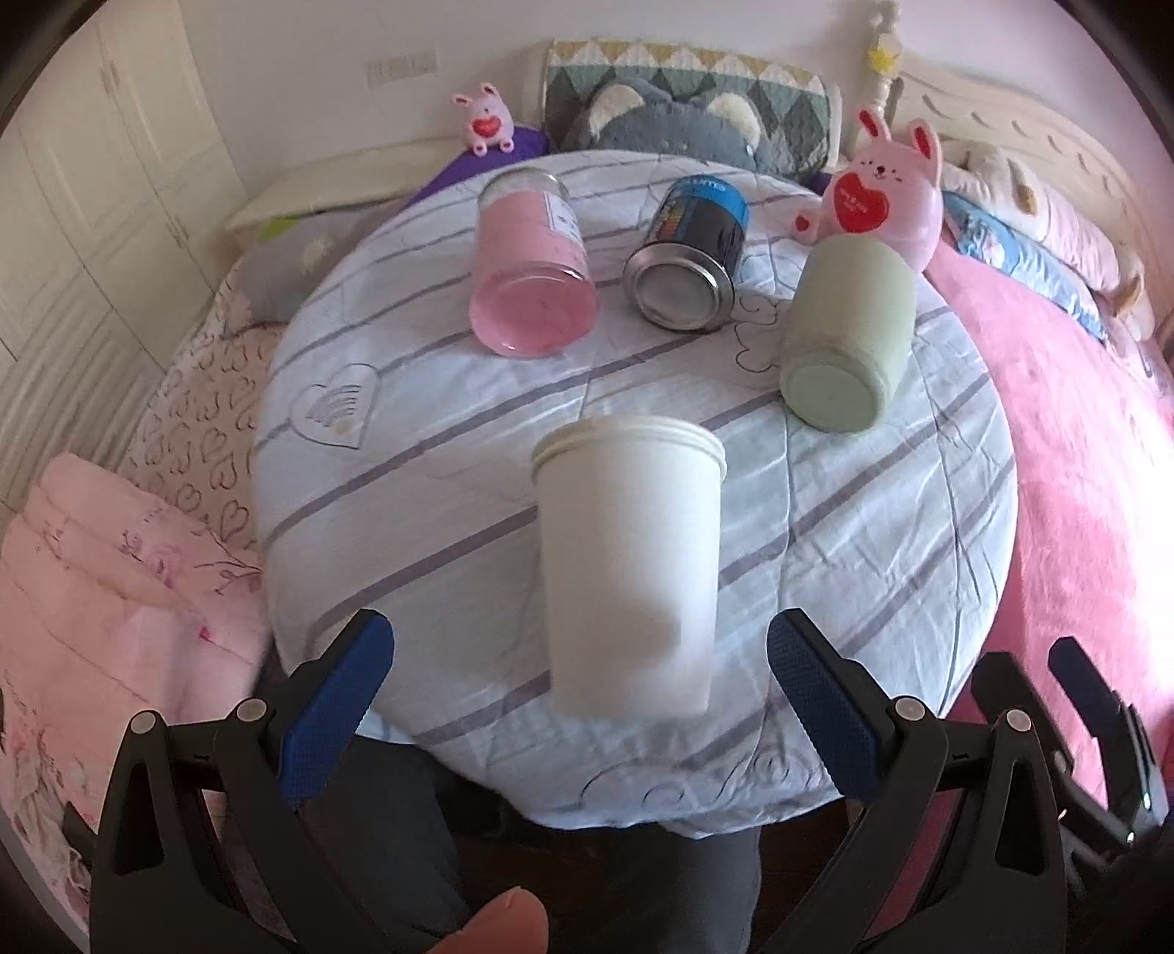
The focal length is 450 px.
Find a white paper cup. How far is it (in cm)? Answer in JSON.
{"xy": [628, 566], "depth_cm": 13.3}
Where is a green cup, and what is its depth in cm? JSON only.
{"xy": [852, 338], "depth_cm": 17.2}
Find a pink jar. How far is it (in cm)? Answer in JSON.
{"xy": [533, 272], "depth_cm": 20.0}
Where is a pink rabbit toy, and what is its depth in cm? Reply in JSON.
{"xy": [881, 199], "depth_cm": 23.9}
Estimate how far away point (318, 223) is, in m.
0.891
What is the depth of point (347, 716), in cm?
8.0
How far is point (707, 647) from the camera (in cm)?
13.7
